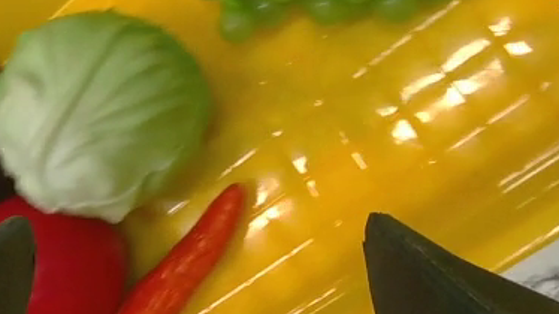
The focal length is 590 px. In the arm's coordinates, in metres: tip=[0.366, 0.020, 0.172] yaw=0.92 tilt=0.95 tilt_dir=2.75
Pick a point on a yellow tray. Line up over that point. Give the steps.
Yellow tray: pixel (490, 121)
Going straight down, the gripper lands at: (316, 200)
Gap right in the picture ≈ 0.082 m
Gap up in the picture ≈ 0.036 m
Picture right, in the arm's axes = (cos(yaw), sin(yaw)) = (cos(0.92), sin(0.92)) = (0.606, 0.796)
Picture up, in the arm's axes = (-sin(yaw), cos(yaw)) = (-0.796, 0.606)
Move = gap right × picture right + gap up × picture up = 0.082 × (0.606, 0.796) + 0.036 × (-0.796, 0.606) = (0.021, 0.087) m
Goal = tip + move = (0.366, 0.020) + (0.021, 0.087) = (0.387, 0.107) m
Length of the move = √(0.021² + 0.087²) = 0.089 m
Already lined up (within 0.02 m)? 0.089 ≥ 0.02, so no
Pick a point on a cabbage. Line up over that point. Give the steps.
Cabbage: pixel (102, 106)
Going straight down, the gripper lands at: (316, 200)
Gap right in the picture ≈ -0.068 m
Gap up in the picture ≈ 0.041 m
Picture right, in the arm's axes = (cos(yaw), sin(yaw)) = (cos(0.92), sin(0.92)) = (0.606, 0.796)
Picture up, in the arm's axes = (-sin(yaw), cos(yaw)) = (-0.796, 0.606)
Move = gap right × picture right + gap up × picture up = -0.068 × (0.606, 0.796) + 0.041 × (-0.796, 0.606) = (-0.074, -0.029) m
Goal = tip + move = (0.366, 0.020) + (-0.074, -0.029) = (0.292, -0.009) m
Length of the move = √((-0.074)² + (-0.029)²) = 0.079 m
Already lined up (within 0.02 m)? 0.079 ≥ 0.02, so no
